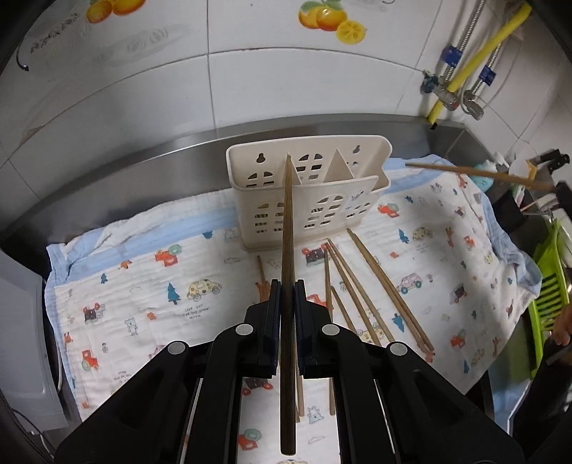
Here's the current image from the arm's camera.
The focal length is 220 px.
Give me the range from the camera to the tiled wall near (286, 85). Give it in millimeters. ~245 millimeters
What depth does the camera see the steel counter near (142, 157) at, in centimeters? ~23.0 centimeters
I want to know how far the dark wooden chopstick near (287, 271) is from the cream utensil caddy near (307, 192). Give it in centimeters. ~9.7 centimeters
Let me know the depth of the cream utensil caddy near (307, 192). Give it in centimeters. ~20.6 centimeters
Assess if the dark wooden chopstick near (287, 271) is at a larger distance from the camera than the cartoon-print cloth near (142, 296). no
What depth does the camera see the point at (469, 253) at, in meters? ~0.355 meters
